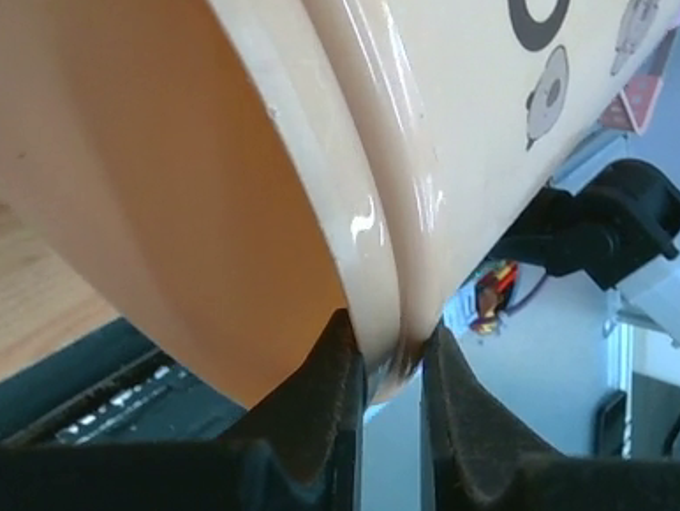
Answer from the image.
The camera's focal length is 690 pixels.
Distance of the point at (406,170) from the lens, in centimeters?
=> Its depth is about 9.7 centimetres.
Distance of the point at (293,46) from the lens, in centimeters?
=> Its depth is about 8.3 centimetres.
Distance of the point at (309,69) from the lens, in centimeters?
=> Its depth is about 8.5 centimetres.
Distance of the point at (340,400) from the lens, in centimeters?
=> Its depth is about 9.6 centimetres.
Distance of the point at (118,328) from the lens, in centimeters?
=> Its depth is about 33.7 centimetres.
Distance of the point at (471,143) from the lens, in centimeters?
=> Its depth is about 11.7 centimetres.
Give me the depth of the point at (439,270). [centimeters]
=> Close to 11.7 centimetres.
